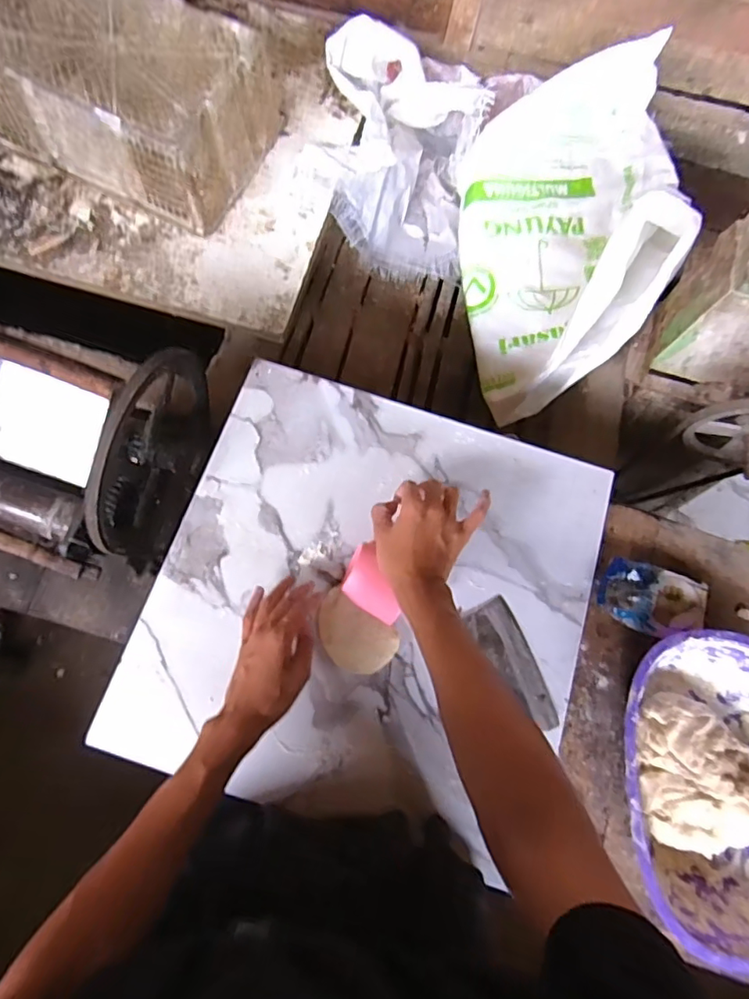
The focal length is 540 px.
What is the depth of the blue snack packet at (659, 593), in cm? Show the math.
Edge pixels: (598, 583), (704, 619)
Physical span ≈ 13.6 cm
Span in the image = √((704 − 598)² + (619 − 583)²) = 112 px
Distance from the camera = focal length × physical span / span in the image = 540 × 13.6 / 112 = 65.6 cm
